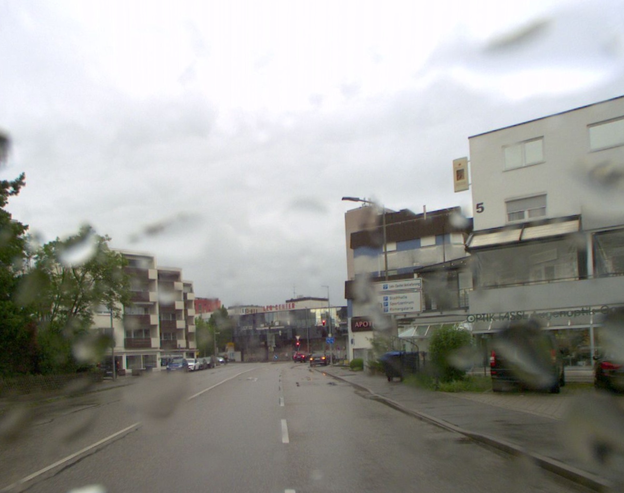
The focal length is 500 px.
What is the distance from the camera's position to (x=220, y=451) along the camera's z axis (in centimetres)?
729

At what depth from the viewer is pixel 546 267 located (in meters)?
28.3

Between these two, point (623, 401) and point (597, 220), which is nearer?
point (623, 401)

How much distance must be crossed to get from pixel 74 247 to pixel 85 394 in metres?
8.31

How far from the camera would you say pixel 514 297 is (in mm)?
26884

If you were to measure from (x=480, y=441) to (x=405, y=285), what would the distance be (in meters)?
15.3

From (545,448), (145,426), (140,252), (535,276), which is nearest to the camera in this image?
(545,448)

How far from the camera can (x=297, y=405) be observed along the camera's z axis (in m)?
14.2

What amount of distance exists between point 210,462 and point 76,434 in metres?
4.30

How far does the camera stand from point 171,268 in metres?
71.4

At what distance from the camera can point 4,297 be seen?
20665 millimetres

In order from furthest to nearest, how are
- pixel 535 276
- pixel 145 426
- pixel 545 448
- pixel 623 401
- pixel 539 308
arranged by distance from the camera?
pixel 535 276 → pixel 539 308 → pixel 623 401 → pixel 145 426 → pixel 545 448

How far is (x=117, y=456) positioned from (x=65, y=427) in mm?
4511

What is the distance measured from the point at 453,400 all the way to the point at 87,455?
34.2ft

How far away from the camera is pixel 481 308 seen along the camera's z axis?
27.4 meters

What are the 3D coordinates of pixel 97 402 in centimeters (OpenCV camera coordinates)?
(-823, 575, 1756)

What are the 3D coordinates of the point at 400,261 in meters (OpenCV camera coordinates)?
(9.05, 1.90, 56.99)

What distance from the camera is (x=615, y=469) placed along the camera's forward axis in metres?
5.86

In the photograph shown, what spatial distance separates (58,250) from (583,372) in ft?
86.4

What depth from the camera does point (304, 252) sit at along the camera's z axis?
80.3 feet

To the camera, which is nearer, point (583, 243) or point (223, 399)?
point (223, 399)

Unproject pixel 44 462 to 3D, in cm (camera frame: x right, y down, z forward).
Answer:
(-391, 306, 645)
